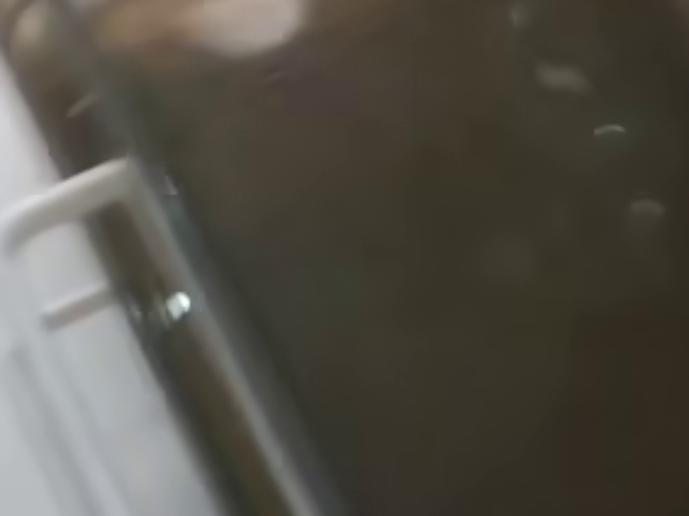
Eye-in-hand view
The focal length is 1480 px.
From the viewpoint of this photo, pixel (18, 239) is 0.426 m away.
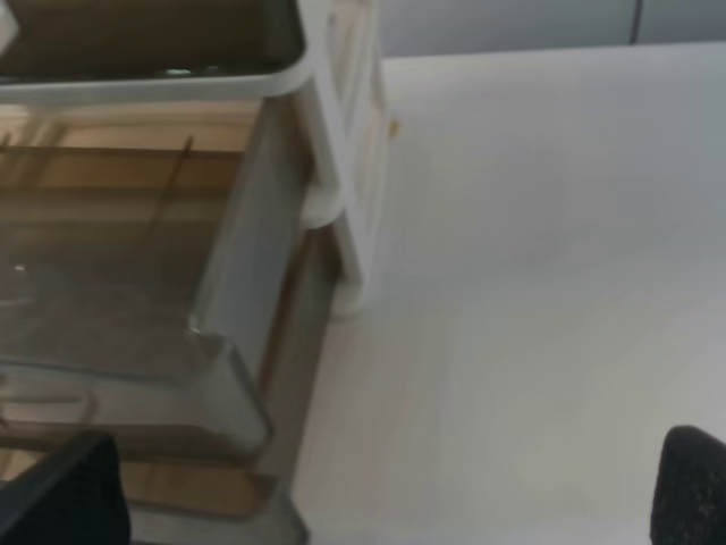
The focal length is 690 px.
From the viewpoint of this photo, pixel (199, 119) is 0.416 m away.
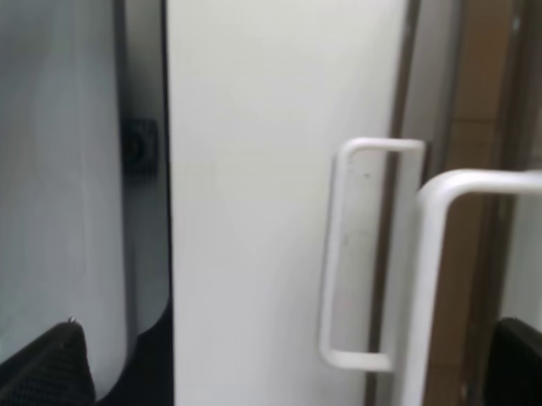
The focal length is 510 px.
From the viewpoint of this photo, pixel (414, 96) is 0.269 m away.
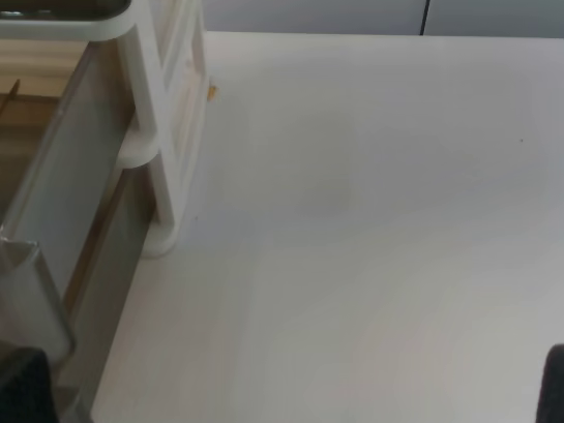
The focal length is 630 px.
From the viewpoint of this photo, pixel (63, 20) is 0.307 m away.
